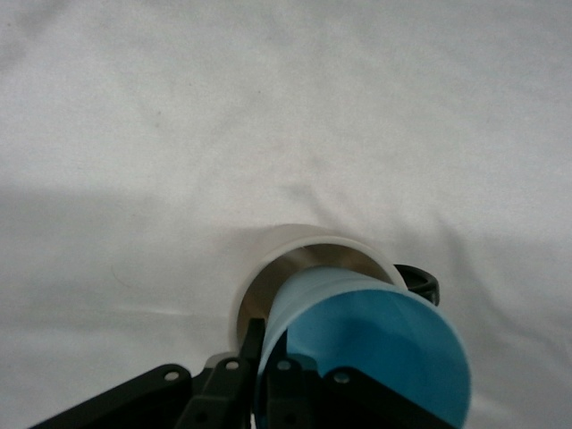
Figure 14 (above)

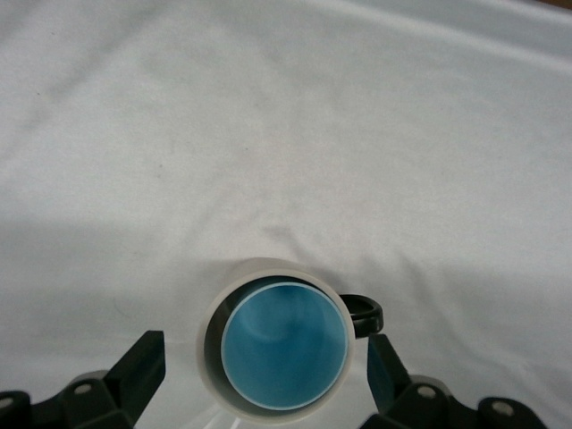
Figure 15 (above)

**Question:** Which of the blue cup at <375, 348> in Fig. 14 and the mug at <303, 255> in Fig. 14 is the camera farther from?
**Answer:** It's the mug.

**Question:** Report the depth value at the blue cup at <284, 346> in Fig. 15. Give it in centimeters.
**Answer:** 26.2 cm from the camera.

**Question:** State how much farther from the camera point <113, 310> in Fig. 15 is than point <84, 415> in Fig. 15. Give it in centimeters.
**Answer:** Estimated 18.1 cm.

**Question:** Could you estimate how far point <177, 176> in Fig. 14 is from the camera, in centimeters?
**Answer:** 23.7 cm or so.

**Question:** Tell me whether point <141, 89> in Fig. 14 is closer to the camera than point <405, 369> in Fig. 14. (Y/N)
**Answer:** N

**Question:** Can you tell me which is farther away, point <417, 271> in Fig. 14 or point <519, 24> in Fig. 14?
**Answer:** My answer is point <519, 24> in Fig. 14.

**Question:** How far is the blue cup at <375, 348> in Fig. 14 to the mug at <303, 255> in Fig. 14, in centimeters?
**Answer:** My estimate is 8.1 cm.

